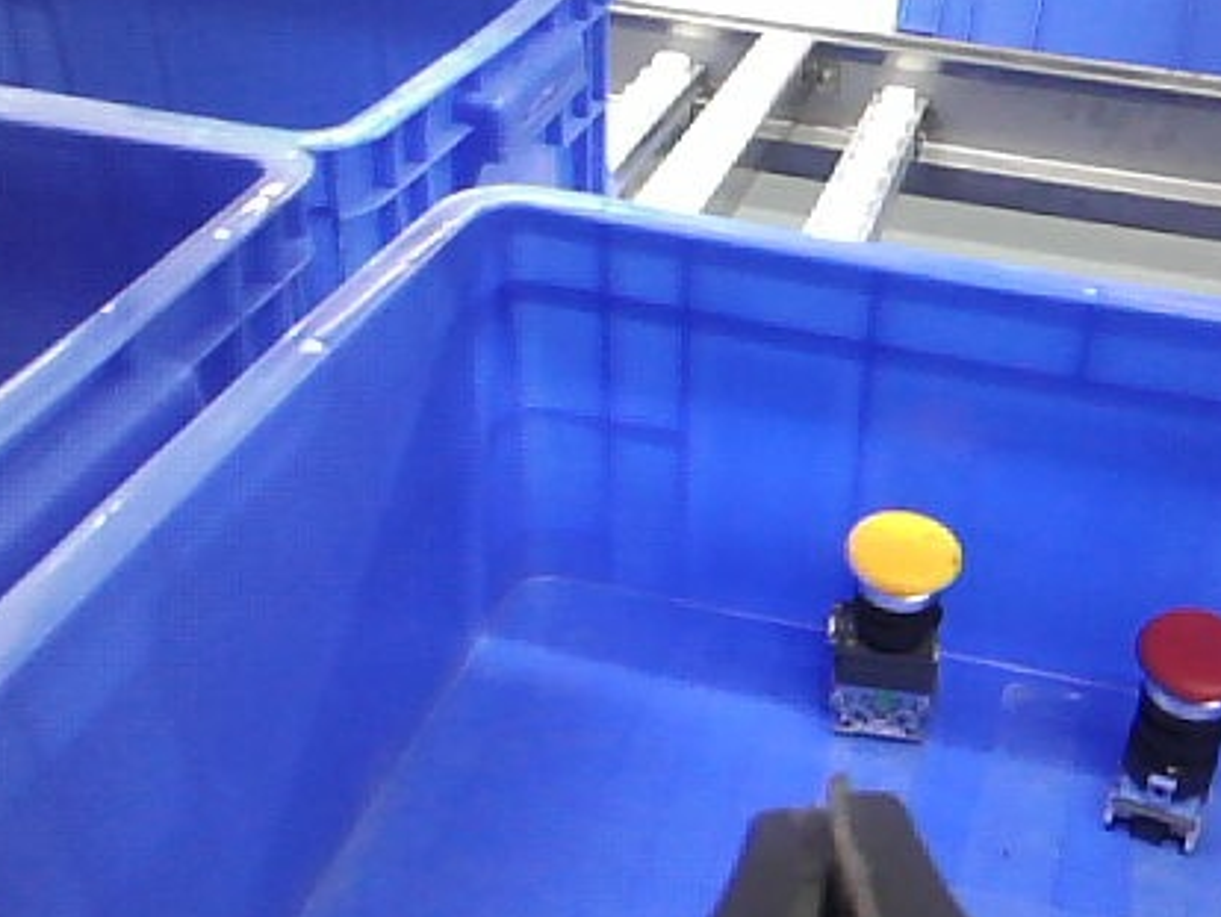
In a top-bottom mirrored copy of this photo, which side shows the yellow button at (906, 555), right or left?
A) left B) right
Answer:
B
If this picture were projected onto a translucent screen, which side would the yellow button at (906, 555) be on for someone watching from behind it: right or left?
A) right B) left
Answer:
B
